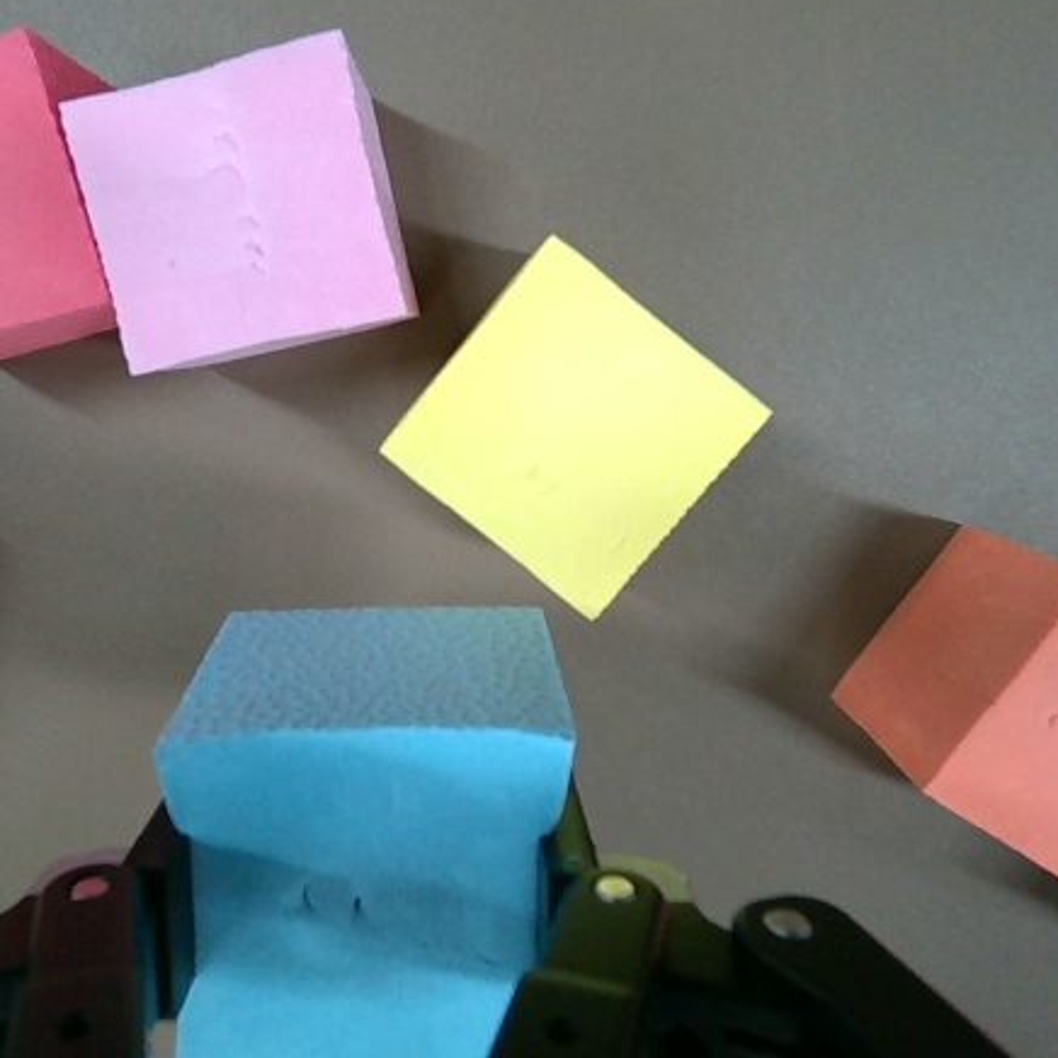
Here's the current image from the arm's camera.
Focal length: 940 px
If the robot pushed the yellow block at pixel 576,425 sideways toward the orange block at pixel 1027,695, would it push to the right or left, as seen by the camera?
right
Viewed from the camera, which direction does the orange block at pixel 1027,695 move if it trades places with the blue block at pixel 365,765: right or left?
left
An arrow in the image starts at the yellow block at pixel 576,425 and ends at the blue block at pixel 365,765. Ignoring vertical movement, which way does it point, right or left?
left
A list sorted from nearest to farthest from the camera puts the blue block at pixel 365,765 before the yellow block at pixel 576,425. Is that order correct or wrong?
correct
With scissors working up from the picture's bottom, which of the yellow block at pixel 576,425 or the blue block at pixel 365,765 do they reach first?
the blue block
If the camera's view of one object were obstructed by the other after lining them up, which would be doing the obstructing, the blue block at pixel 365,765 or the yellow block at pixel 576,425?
the blue block
